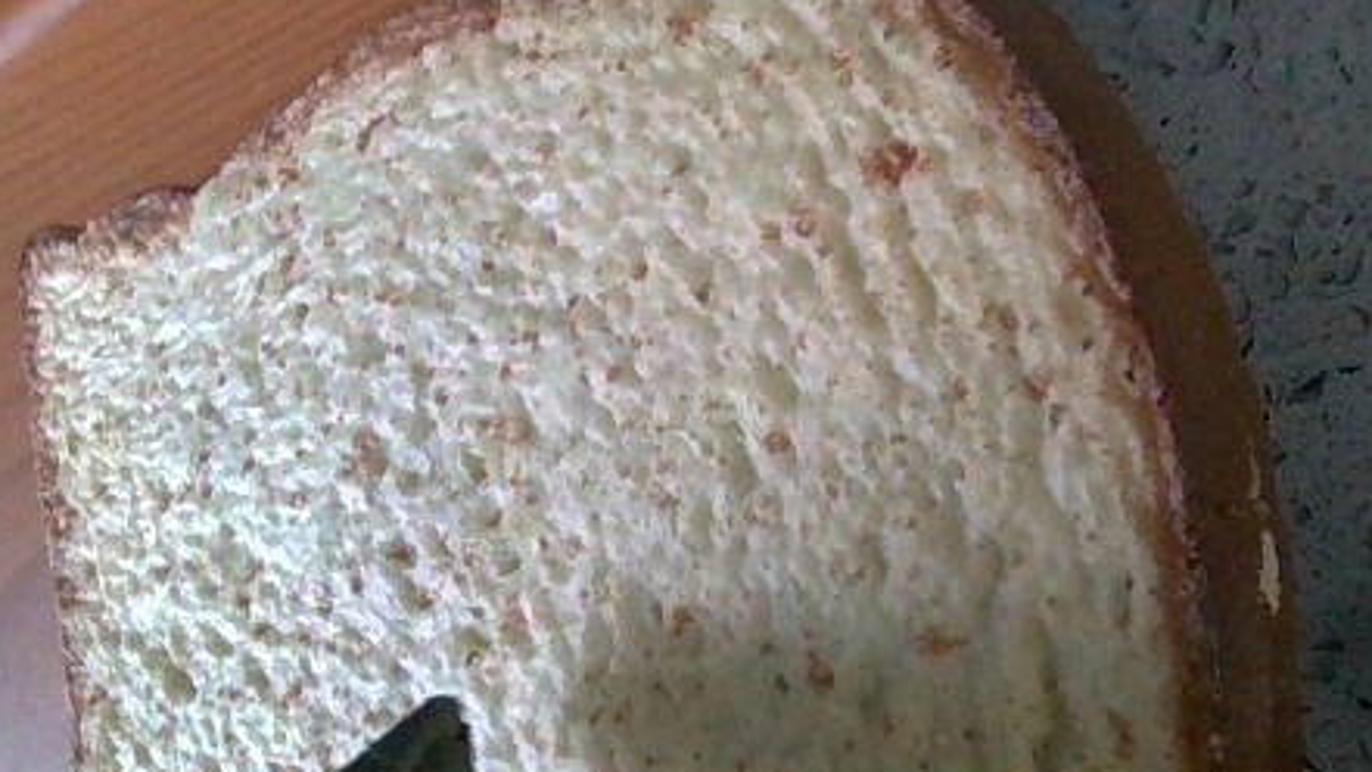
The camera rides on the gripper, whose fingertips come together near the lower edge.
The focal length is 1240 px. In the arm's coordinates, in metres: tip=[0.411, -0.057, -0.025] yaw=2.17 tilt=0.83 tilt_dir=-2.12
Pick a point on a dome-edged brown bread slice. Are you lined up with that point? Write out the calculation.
Dome-edged brown bread slice: at (698, 365)
Spot straight below the gripper: (932, 737)
Error right in the image: about -0.014 m
Error up in the image: about 0.028 m
Image right, in the arm's axes = (cos(yaw), sin(yaw)) = (cos(2.17), sin(2.17)) = (-0.564, 0.826)
Image up, in the arm's axes = (-sin(yaw), cos(yaw)) = (-0.826, -0.564)
Move = error right * image right + error up * image up = -0.014 * (-0.564, 0.826) + 0.028 * (-0.826, -0.564) = (-0.015, -0.027) m
Goal = tip + move = (0.411, -0.057) + (-0.015, -0.027) = (0.396, -0.084) m
Distance to move = sqrt((-0.015)^2 + (-0.027)^2) = 0.031 m
Lined up (within 0.02 m)? 0.031 >= 0.02, so no
